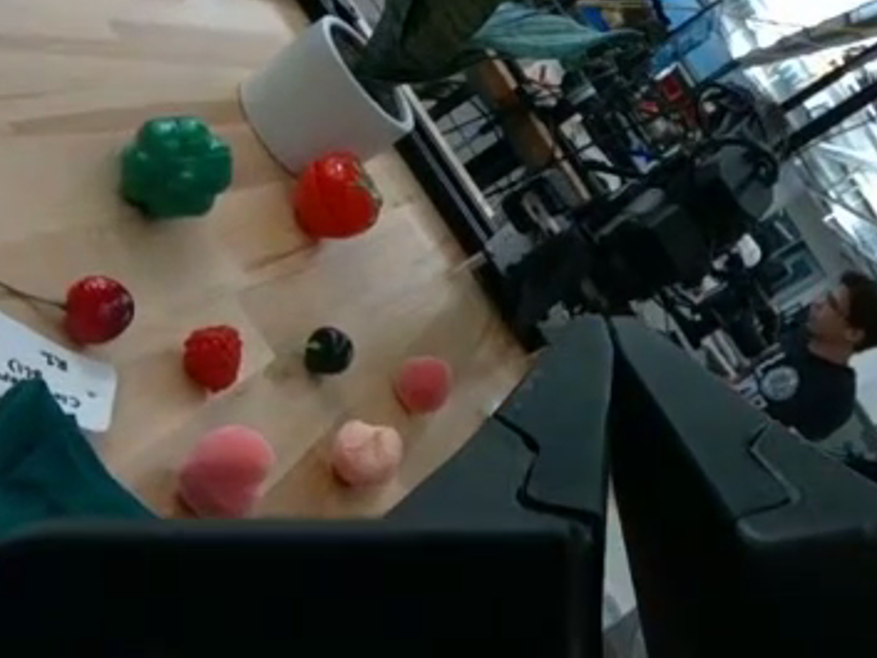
Question: Does nudging the white tag at (x=8, y=356) on its right side, as the camera sees it, move it farther or closer, relative to the small red tomato at (x=334, y=194)?
Answer: farther

Question: If the white tag at (x=8, y=356) were pushed sideways until it fit snugly against the small red tomato at (x=334, y=194), which way would it travel in the photo, left or right?
Answer: right

Question: If the camera were focused on the white tag at (x=8, y=356), would switching to the small red tomato at (x=334, y=194) mean focusing farther away?
Answer: yes

